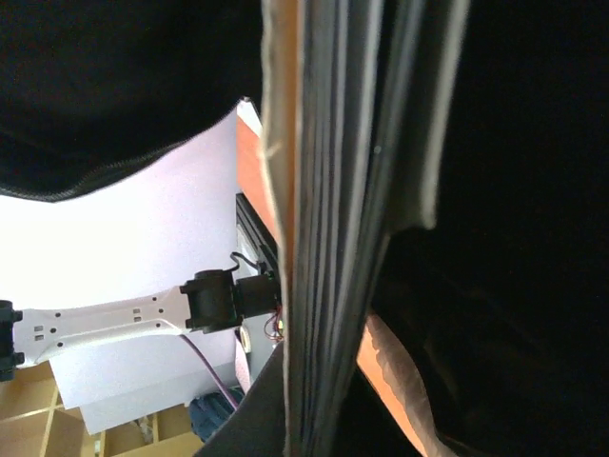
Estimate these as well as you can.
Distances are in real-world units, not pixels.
### Distance of the spot at pixel (272, 412) relative to the spot at pixel (356, 405)? Answer in a sentence.
Measured in 3D, the distance from the spot at pixel (356, 405) to the spot at pixel (272, 412) is 1.4 centimeters.

### Distance of the spot at pixel (108, 222) relative to the spot at pixel (150, 425)? Answer in a sentence.
Measured in 3D, the distance from the spot at pixel (150, 425) to the spot at pixel (108, 222) is 350.4 centimeters.

### Distance of the spot at pixel (106, 406) relative to the spot at pixel (232, 113)? Answer in a sentence.
Measured in 3D, the distance from the spot at pixel (232, 113) to the spot at pixel (106, 406) is 83.5 centimeters.

